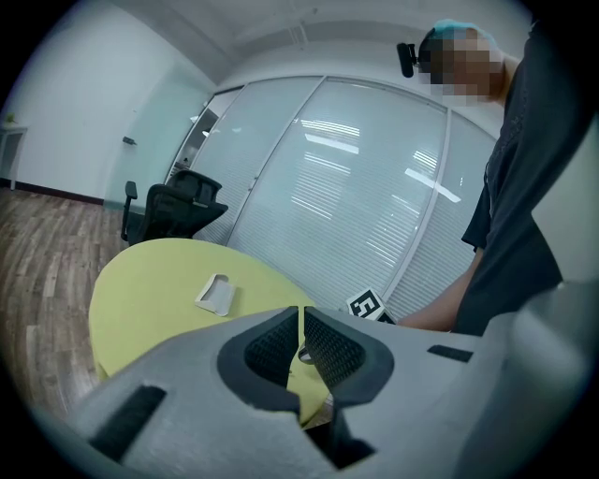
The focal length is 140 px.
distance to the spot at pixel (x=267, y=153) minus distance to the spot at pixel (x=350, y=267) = 23.9 centimeters
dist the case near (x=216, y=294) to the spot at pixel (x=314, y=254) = 55.7 centimeters
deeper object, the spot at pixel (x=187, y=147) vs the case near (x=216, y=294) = the spot at pixel (x=187, y=147)
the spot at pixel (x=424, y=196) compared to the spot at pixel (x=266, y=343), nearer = the spot at pixel (x=266, y=343)
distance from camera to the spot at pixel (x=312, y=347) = 9.3 centimeters
